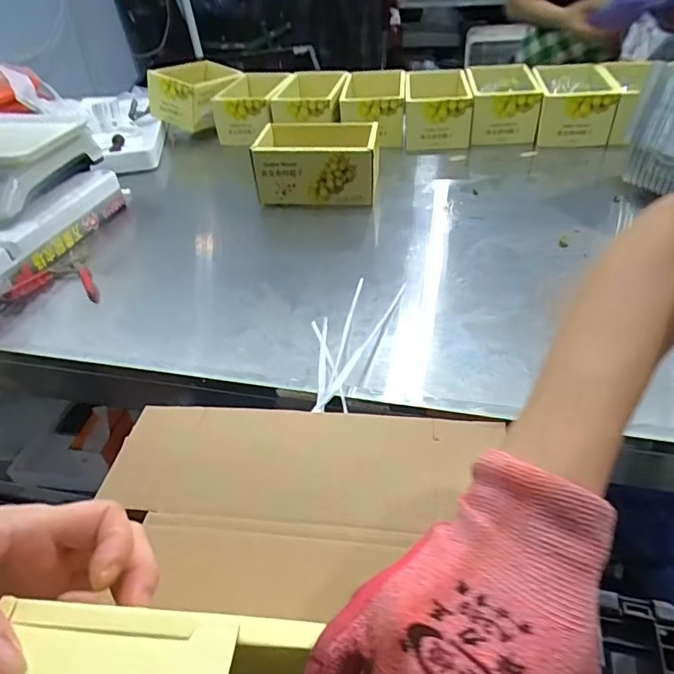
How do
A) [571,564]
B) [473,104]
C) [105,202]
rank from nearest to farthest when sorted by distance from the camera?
1. [571,564]
2. [105,202]
3. [473,104]

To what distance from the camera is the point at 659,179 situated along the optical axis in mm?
876

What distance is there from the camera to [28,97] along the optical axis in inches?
53.94

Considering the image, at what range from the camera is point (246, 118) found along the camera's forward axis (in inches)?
48.75

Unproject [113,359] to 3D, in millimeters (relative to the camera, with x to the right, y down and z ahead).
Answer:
(-290, 29, 660)

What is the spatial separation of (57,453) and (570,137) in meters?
1.456

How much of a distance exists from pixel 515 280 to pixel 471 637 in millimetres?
664

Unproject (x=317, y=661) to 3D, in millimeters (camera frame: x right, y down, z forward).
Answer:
(-7, 122, 191)

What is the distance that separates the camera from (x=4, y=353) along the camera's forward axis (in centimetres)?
68.2

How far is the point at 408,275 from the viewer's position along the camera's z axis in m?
0.809

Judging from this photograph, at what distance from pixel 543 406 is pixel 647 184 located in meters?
0.860

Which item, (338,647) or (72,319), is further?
(72,319)

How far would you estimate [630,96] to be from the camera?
3.444ft

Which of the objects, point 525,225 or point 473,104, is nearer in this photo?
point 525,225

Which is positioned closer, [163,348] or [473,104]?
[163,348]

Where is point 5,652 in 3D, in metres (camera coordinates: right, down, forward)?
(-0.135, 0.129, 0.207)

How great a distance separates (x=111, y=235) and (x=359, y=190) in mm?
488

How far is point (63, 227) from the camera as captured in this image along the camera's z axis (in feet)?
2.960

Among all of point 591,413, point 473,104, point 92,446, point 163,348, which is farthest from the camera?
point 92,446

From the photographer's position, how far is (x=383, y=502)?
36.9cm

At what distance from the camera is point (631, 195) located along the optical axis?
36.10 inches

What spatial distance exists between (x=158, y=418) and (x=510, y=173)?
891mm

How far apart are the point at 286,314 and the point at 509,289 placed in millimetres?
330
